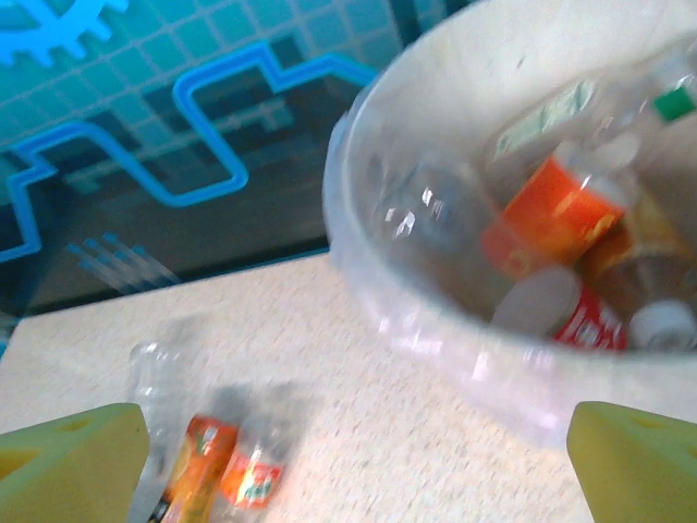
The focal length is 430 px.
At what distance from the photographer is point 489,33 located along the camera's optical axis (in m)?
0.296

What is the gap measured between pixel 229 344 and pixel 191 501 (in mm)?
206

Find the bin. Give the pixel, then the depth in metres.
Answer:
(436, 327), 0.186 metres

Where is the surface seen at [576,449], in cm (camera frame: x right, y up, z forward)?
(4.9, -3.9, 9.1)

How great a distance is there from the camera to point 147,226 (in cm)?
59.9

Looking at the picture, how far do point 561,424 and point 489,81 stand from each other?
24.8 cm

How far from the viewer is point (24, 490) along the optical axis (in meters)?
0.061

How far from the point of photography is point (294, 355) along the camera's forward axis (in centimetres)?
54.5

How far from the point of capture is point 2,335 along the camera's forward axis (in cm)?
82.4

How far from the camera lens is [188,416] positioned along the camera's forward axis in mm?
555

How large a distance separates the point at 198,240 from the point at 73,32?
301 mm

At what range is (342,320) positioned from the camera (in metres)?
0.546

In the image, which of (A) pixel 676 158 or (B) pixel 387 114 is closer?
(B) pixel 387 114

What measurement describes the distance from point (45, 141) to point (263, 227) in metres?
0.269

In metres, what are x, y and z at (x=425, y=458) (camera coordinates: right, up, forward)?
(0.075, -0.193, 0.426)

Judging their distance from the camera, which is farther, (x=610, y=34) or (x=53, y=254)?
(x=53, y=254)

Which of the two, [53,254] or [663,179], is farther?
[53,254]

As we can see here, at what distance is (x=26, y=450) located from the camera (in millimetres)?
70
